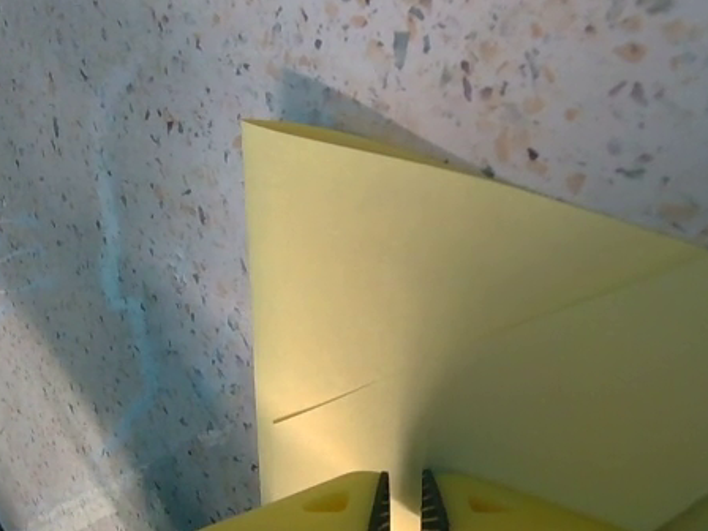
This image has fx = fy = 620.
[INFO] farther from viewpoint the spot at (541, 399) vs the spot at (106, 155): spot at (106, 155)
[INFO] depth reading for the spot at (327, 391) (centimeters): 10.4
[INFO] the spot at (154, 443) or the spot at (236, 125) farther away: spot at (154, 443)
